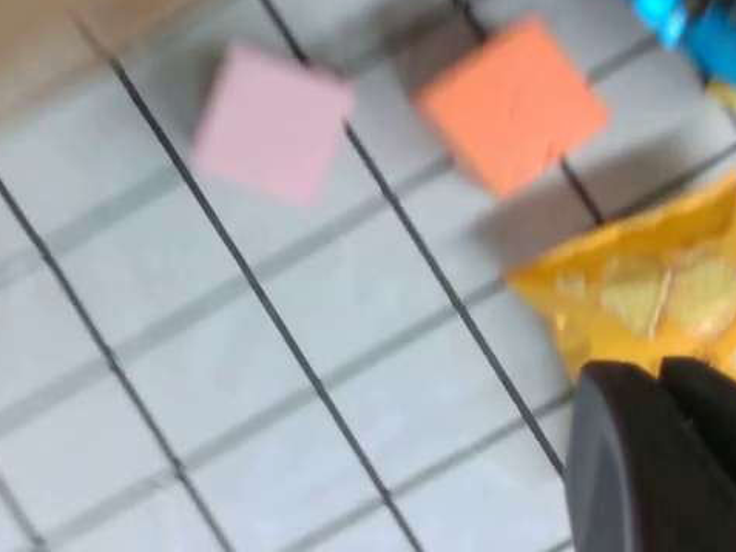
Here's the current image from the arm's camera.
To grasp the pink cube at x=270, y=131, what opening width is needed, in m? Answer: 0.035 metres.
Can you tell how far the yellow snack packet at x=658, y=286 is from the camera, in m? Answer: 0.259 metres.
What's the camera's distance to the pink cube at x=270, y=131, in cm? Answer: 24.0 centimetres.
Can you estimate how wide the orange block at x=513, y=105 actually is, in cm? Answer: 3.7 centimetres.
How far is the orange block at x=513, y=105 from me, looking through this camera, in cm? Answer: 24.2 centimetres.
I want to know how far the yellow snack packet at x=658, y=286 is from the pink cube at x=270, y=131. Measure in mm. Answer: 116 millimetres.
